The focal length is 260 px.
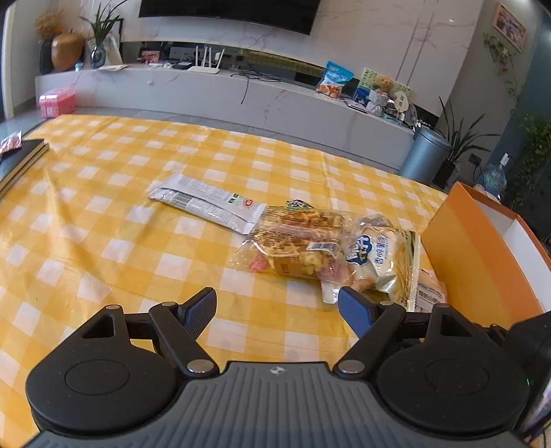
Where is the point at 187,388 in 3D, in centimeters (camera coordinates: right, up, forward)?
(-2.2, -4.0, 5.2)

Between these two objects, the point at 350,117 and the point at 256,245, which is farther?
the point at 350,117

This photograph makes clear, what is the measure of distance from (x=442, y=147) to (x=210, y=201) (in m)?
1.591

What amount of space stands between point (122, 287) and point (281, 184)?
0.835 ft

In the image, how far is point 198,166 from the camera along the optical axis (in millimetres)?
356

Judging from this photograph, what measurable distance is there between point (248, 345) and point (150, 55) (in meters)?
2.038

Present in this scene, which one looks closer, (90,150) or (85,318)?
(85,318)

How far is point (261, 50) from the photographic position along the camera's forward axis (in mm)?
1416

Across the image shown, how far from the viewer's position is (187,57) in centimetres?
141.6

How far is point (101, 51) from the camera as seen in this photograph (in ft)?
3.927

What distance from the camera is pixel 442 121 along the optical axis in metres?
1.604

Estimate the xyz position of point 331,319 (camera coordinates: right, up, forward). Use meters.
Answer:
(0.050, -0.084, 0.225)

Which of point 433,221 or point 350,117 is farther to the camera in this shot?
point 350,117

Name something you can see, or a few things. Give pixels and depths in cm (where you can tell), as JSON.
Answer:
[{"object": "yellow checked tablecloth", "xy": [103, 207], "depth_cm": 25.1}, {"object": "white TV cabinet", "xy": [241, 97], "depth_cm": 141.2}, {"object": "grey bin", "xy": [427, 155], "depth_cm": 138.6}, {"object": "silver flat pack", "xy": [207, 203], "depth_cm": 28.4}, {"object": "dark notebook", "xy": [21, 162]}]

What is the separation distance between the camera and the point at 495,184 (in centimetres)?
163.3

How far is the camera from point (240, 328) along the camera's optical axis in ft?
0.650

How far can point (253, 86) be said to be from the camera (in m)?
1.366

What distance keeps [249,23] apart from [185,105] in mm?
703
